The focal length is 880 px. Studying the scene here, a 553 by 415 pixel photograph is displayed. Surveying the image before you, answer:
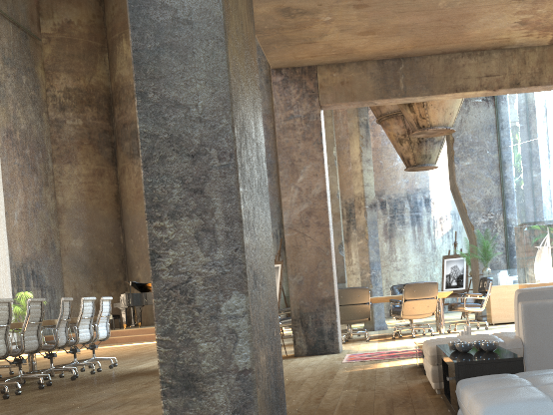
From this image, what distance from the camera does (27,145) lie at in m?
24.8

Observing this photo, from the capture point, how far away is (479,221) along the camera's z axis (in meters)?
17.9

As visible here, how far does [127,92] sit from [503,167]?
11381 mm

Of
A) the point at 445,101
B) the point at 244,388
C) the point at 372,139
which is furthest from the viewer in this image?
the point at 372,139

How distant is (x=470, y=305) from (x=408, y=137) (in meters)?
7.21

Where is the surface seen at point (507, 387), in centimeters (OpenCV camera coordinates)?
(90, 70, 330)

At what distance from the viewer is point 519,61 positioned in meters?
11.7

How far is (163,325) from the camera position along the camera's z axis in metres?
4.09

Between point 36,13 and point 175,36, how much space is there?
942 inches

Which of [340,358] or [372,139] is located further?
[372,139]

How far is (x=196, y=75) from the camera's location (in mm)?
4180

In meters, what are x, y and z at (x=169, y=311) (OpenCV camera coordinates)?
(-0.49, 0.48, 4.09)

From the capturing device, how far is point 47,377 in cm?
1130

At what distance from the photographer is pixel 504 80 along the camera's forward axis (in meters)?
11.7

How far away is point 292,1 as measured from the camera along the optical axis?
944 centimetres

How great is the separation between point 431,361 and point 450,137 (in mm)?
12768

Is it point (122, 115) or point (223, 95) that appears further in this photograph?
point (122, 115)

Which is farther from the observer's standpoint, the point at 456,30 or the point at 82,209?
the point at 82,209

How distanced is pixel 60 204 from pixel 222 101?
23.1m

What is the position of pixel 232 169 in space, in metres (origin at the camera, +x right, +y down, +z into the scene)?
(-0.20, -0.17, 4.12)

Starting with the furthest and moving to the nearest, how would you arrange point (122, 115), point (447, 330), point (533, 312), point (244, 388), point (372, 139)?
point (122, 115), point (372, 139), point (447, 330), point (533, 312), point (244, 388)

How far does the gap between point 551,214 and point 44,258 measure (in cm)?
1561

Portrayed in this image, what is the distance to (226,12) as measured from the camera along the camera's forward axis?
167 inches
